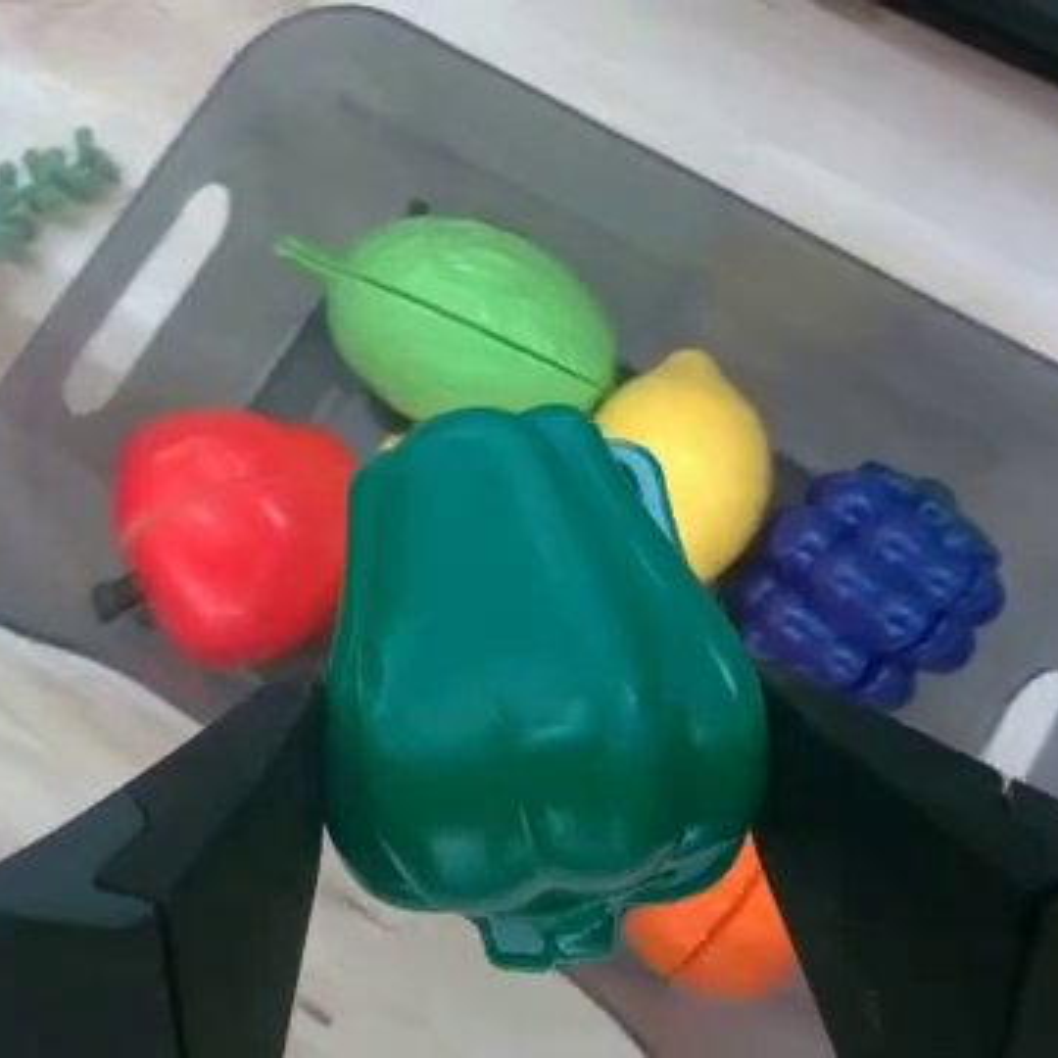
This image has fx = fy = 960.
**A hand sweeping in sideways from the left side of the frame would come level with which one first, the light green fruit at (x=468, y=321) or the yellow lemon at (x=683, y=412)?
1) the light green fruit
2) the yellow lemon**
1

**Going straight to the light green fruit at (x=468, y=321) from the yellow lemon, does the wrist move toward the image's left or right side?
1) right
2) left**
2

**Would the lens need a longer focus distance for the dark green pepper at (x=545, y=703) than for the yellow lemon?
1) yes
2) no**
2

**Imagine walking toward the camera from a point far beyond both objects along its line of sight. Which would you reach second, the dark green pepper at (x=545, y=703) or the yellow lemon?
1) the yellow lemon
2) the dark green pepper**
2

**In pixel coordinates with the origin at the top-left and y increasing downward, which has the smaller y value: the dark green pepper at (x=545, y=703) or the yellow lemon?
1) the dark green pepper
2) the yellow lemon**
2

